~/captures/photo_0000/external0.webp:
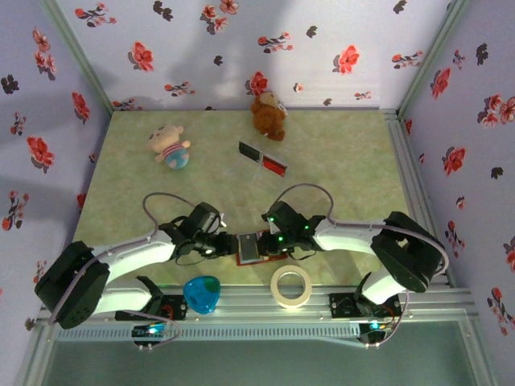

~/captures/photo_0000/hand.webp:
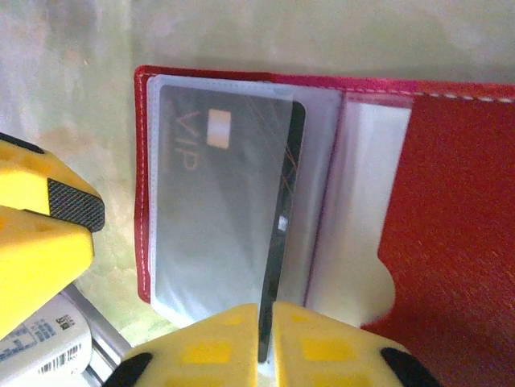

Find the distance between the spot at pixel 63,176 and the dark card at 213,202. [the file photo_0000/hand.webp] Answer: 69 mm
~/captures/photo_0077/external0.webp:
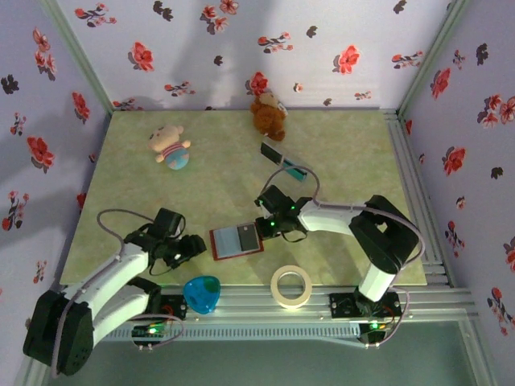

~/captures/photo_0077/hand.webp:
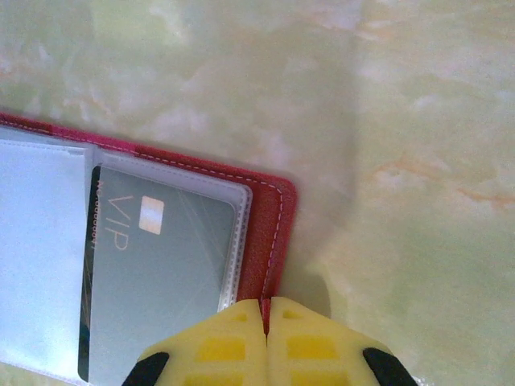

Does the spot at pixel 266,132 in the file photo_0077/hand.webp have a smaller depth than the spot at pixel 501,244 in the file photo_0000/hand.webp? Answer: No
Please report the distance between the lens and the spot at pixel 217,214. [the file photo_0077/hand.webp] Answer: 98 mm
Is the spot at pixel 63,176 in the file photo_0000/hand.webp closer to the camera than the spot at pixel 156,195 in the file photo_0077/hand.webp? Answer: No
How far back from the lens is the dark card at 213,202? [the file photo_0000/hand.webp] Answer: 103 mm
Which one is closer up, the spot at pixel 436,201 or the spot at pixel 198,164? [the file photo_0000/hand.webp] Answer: The spot at pixel 436,201
